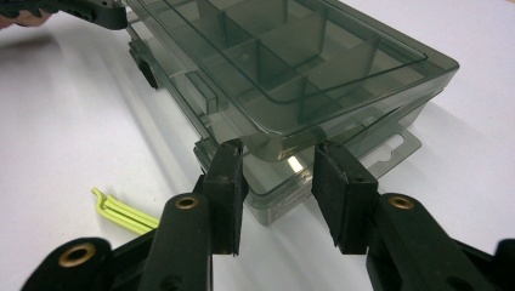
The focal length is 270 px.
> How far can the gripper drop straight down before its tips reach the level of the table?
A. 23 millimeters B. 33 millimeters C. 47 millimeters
C
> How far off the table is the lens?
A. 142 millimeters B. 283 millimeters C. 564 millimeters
A
